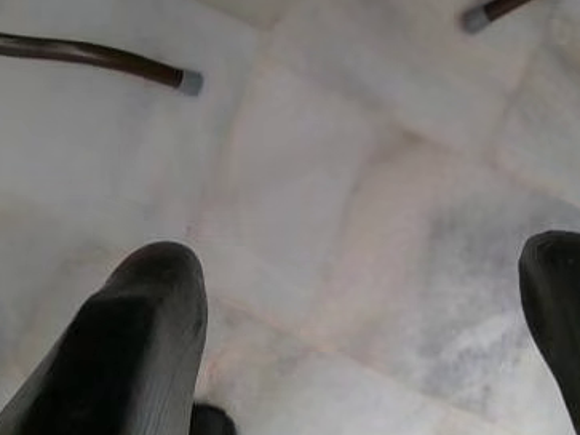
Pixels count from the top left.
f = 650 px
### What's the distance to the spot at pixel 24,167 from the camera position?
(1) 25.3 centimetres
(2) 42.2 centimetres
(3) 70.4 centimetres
(3) 70.4 centimetres

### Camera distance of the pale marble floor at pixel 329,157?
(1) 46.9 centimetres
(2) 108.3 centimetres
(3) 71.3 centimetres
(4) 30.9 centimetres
(3) 71.3 centimetres

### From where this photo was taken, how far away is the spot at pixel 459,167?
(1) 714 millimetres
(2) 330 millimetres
(1) 714 millimetres

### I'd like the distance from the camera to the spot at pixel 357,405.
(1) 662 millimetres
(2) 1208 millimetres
(1) 662 millimetres

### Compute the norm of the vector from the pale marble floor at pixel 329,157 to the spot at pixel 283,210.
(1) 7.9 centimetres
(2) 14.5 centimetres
(1) 7.9 centimetres

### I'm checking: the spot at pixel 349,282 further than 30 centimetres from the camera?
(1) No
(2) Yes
(2) Yes

